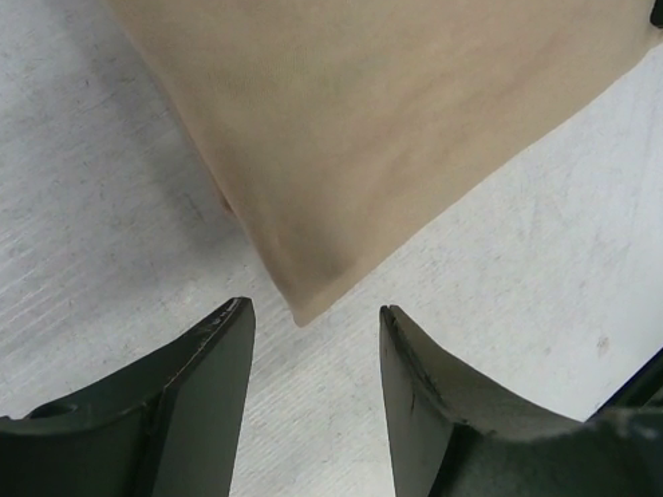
Does the end effector need a leftward or rightward shift to align with the tan cloth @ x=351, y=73?
a) right
b) left
-> a
Would a 6 in advance of the TCP along its approach vector fall short of the tan cloth?
a) No
b) Yes
-> a
